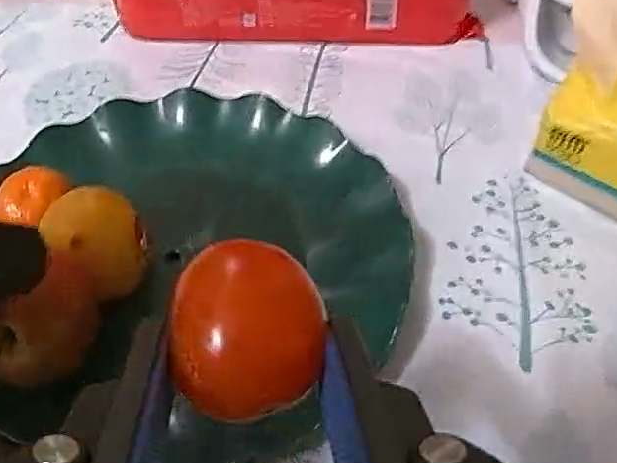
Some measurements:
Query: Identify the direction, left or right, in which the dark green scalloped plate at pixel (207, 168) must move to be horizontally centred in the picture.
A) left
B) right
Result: B
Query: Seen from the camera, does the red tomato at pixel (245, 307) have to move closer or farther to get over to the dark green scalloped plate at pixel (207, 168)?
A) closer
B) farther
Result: B
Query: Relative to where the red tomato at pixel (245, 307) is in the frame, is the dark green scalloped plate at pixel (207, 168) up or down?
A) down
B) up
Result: B
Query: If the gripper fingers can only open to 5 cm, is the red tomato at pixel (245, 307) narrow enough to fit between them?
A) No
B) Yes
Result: B
